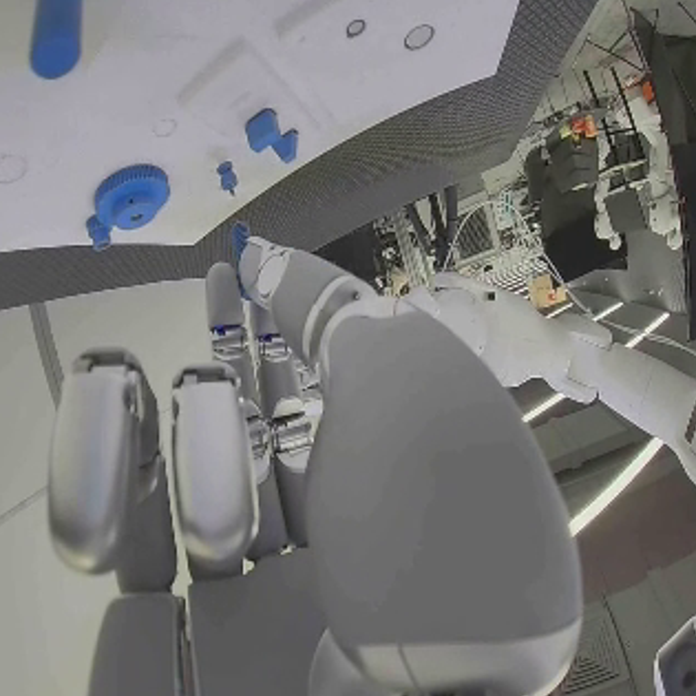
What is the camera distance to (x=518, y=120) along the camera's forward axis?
0.338 m

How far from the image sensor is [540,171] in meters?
1.492

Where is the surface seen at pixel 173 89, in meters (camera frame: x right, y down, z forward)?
(-0.096, -0.117, 0.126)

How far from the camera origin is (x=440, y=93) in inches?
9.17

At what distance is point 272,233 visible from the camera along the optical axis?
1.490ft

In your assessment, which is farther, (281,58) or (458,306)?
(458,306)

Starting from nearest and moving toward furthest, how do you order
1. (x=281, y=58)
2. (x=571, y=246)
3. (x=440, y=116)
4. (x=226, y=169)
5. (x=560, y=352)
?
(x=281, y=58) → (x=226, y=169) → (x=440, y=116) → (x=560, y=352) → (x=571, y=246)

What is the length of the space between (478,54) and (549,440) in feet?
9.739

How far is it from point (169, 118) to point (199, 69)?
0.120 feet

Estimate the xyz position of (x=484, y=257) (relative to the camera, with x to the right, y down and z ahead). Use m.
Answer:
(1.183, -0.635, 2.388)

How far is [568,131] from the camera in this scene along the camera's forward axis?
3.816 ft

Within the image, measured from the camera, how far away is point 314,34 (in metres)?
0.133

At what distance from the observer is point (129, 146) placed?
144 mm

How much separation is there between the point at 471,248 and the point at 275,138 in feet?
8.390

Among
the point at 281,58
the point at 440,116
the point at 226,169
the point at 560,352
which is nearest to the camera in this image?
the point at 281,58

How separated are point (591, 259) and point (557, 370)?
2413mm

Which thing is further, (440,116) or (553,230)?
(553,230)

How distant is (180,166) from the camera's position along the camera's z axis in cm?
19.3

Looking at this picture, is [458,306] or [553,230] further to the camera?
[553,230]

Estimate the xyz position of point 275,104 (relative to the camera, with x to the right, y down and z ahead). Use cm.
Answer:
(-5.0, -13.6, 17.9)

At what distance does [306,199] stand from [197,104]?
0.810 ft

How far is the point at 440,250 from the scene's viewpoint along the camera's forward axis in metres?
0.758

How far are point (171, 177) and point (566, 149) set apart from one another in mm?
1820
